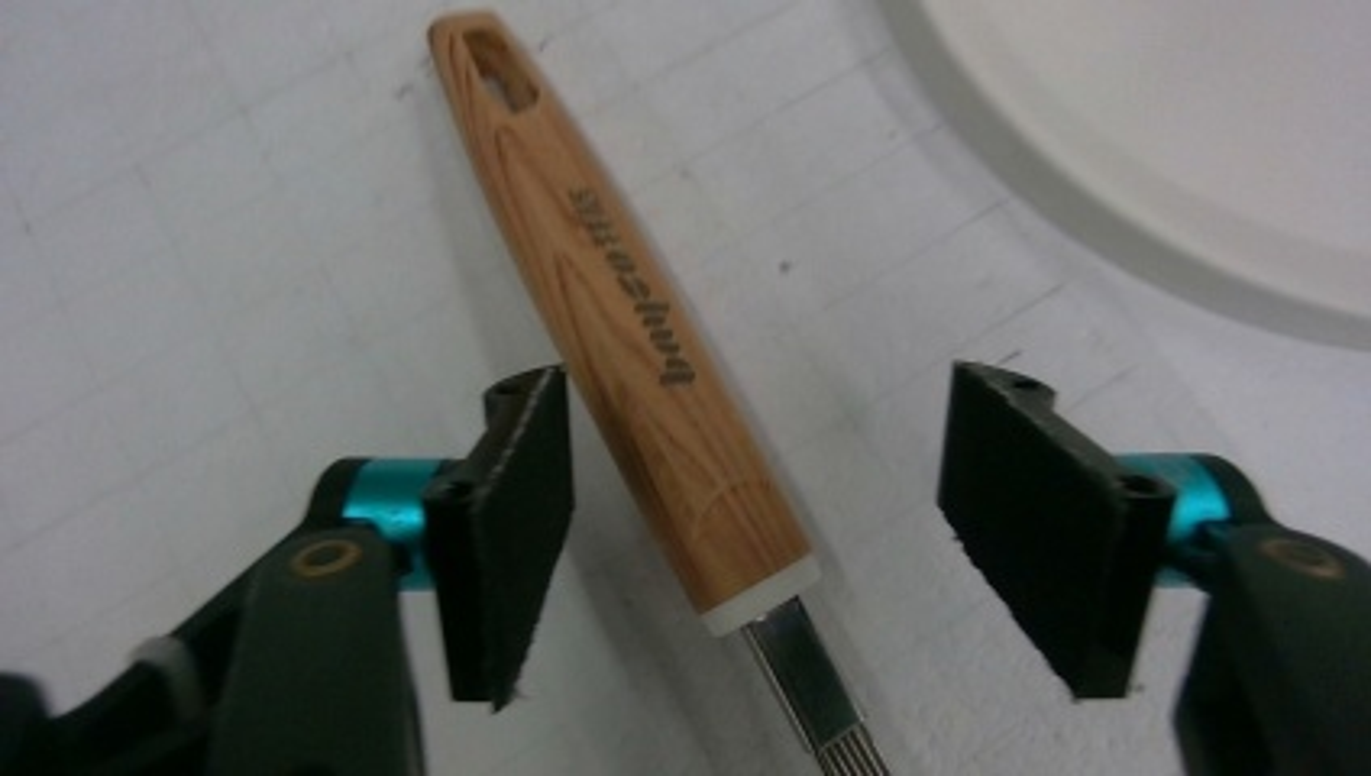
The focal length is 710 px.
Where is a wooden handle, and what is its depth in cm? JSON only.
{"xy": [693, 463], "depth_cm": 10.3}
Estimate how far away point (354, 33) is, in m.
0.15
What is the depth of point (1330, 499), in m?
0.12
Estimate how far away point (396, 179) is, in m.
0.14
